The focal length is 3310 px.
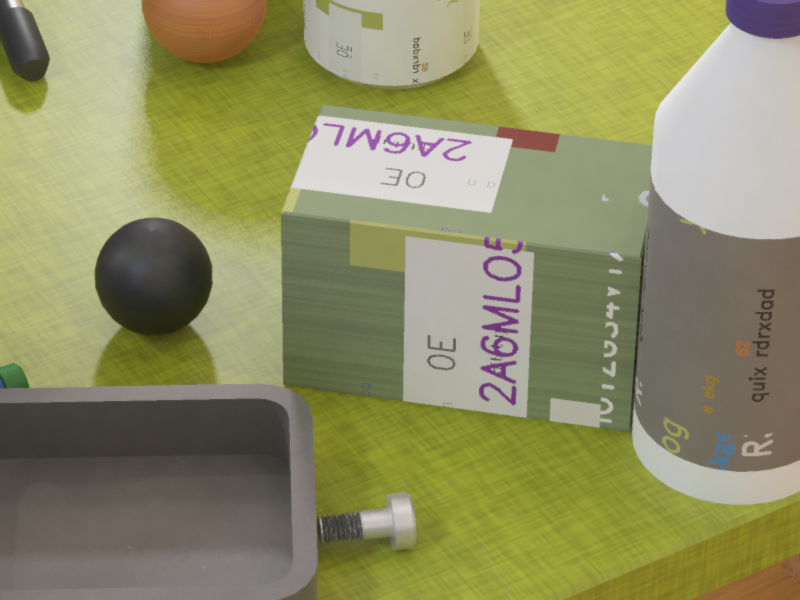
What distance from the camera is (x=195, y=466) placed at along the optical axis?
3.755 ft

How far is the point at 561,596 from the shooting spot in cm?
110.1

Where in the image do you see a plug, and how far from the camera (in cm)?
(22, 41), 132.8 cm

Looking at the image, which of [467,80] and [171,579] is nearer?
[171,579]

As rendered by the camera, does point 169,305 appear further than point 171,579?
Yes

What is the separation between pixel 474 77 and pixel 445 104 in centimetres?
2.3

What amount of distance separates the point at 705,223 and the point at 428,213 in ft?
0.365

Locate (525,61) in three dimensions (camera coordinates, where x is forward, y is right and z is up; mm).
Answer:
(1349, 51, 97)

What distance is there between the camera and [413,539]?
110.7cm

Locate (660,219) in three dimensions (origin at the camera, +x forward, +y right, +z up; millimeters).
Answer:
(1088, 86, 26)

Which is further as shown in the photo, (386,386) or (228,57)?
(228,57)

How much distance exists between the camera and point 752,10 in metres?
1.039

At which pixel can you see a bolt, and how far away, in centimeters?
(374, 524), 110.8 centimeters

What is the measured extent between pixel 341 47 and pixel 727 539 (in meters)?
0.294

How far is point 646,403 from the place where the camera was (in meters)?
1.137

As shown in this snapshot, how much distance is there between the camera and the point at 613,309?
1.134 metres

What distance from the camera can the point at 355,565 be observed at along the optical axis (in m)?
1.110

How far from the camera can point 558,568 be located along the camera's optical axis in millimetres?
1110

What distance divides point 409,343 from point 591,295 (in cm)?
7.0
